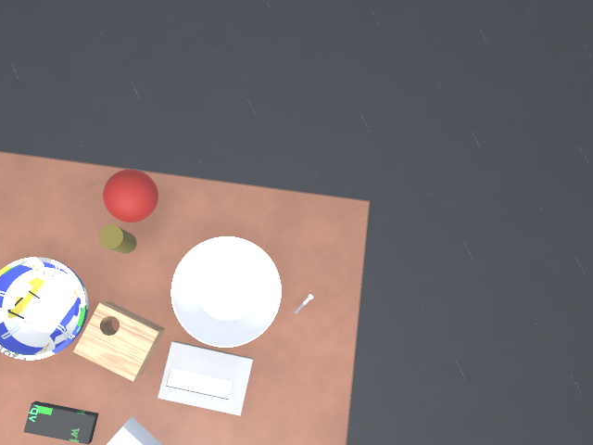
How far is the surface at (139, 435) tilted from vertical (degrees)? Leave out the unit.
1
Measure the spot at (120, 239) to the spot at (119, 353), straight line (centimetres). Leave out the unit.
11.3
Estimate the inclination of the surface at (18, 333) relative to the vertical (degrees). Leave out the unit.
34
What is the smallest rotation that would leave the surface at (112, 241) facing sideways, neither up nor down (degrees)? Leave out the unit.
89
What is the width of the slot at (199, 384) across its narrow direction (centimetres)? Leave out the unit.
1.9
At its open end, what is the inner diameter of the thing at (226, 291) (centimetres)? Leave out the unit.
11.0
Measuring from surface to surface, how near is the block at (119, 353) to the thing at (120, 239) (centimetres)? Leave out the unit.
5.4
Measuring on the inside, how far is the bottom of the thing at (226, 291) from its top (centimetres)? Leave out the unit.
3.4
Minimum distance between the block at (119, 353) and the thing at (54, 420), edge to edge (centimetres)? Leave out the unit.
5.4
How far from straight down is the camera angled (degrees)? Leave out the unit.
10
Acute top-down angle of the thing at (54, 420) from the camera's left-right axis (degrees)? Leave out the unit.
11
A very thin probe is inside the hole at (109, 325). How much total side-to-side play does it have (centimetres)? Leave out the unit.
1.9
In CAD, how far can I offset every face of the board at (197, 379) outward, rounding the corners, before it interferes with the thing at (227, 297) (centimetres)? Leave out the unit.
2.2
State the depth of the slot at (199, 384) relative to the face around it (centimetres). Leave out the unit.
0.3
